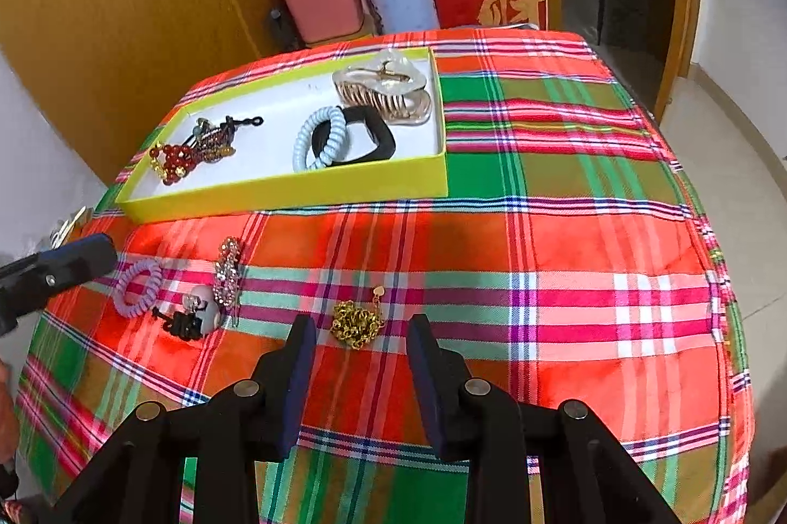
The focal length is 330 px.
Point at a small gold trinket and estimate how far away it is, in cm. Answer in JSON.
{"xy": [356, 326], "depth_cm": 16.0}
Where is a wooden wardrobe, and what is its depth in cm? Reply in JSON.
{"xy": [154, 16], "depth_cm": 53.0}
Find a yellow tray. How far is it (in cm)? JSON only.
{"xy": [407, 177], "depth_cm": 18.2}
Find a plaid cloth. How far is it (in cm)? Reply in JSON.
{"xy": [570, 262], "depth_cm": 14.7}
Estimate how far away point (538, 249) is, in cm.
15.7
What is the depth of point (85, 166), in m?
0.893
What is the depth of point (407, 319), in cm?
15.7
